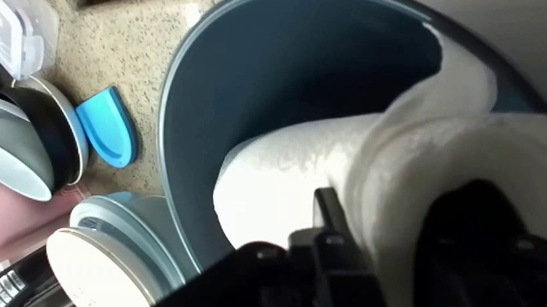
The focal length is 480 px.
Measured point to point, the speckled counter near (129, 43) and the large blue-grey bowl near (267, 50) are 0.323 metres apart.
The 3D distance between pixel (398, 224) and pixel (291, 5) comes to 0.147 metres.
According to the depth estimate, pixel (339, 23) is 0.259 metres from the camera.
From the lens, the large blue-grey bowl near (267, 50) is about 0.290 metres away.
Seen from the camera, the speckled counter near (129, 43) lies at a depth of 0.562 metres.
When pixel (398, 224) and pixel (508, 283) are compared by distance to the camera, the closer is pixel (508, 283).
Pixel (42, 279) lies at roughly 0.614 metres from the camera.
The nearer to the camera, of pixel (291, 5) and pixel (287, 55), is pixel (291, 5).
